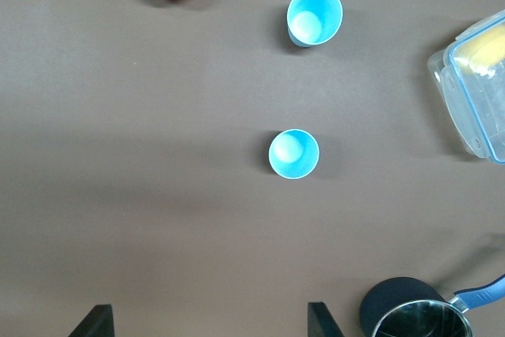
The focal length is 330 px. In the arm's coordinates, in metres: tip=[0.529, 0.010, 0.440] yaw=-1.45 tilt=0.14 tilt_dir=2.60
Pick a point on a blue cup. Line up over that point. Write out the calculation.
Blue cup: at (295, 149)
Where the gripper would land: (245, 165)
Offset right in the picture ~ 0.085 m
Offset up in the picture ~ 0.031 m
Picture right, in the arm's axes = (cos(yaw), sin(yaw)) = (cos(-1.45), sin(-1.45)) = (0.121, -0.993)
Picture up, in the arm's axes = (-sin(yaw), cos(yaw)) = (0.993, 0.121)
Move = offset right * picture right + offset up * picture up = 0.085 * (0.121, -0.993) + 0.031 * (0.993, 0.121) = (0.041, -0.081) m
New position = tip + move = (0.529, 0.010) + (0.041, -0.081) = (0.570, -0.071) m
Distance to move = sqrt(0.041**2 + (-0.081)**2) = 0.091 m
Lined up before the move (within 0.02 m)? 0.091 >= 0.02, so no
